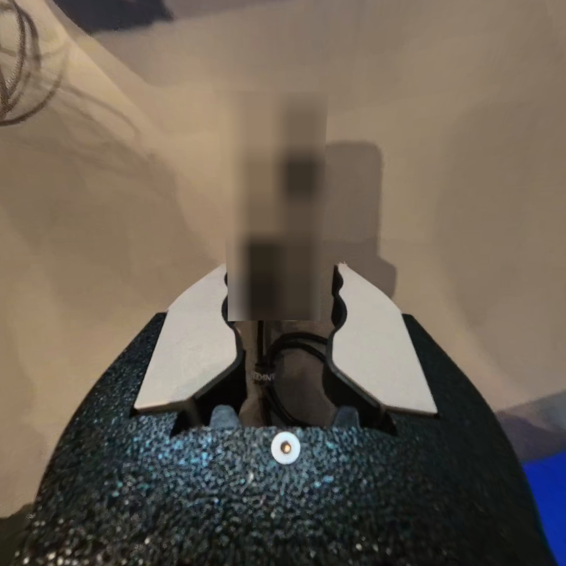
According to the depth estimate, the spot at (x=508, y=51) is 162 mm from the camera.
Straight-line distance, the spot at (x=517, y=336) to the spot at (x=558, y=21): 214 mm.
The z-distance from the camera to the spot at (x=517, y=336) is 164 mm.
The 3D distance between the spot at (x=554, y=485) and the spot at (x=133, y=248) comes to 314 mm.
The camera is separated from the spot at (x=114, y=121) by 176 mm.
